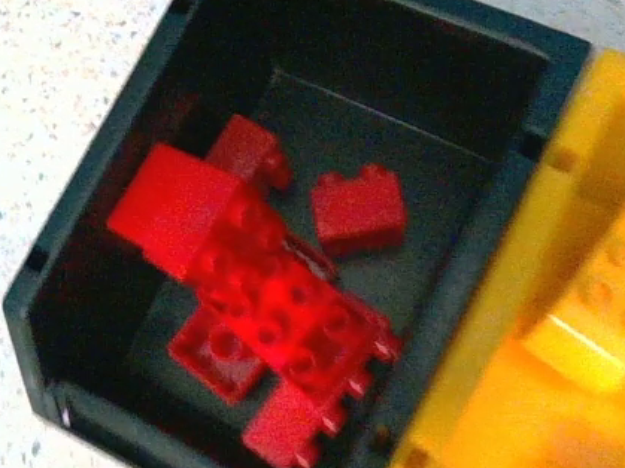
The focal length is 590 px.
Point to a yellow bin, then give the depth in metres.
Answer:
(488, 431), 0.215 metres

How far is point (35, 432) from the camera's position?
23.6 cm

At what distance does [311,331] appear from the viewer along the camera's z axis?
18.2cm

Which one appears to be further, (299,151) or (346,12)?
(299,151)

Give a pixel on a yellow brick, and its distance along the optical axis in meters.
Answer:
(622, 297), 0.185 meters

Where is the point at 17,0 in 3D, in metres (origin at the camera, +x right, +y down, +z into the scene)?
(-0.142, -0.112, 0.286)

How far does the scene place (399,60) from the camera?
0.206m

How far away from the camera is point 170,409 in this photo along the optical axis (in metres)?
0.224

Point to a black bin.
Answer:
(175, 431)

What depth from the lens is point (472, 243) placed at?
0.158 m

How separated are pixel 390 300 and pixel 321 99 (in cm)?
9.1

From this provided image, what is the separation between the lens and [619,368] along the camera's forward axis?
0.182m

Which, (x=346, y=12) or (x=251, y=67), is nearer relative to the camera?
(x=346, y=12)

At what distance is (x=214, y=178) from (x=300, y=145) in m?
0.082

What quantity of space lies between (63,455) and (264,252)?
0.431 feet

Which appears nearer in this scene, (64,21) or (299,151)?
(299,151)

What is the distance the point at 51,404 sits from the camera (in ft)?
0.643

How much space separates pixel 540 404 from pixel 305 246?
4.19 inches

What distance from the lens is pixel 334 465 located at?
0.194 meters

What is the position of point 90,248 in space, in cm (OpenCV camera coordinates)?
(-7.1, 0.5, 18.3)
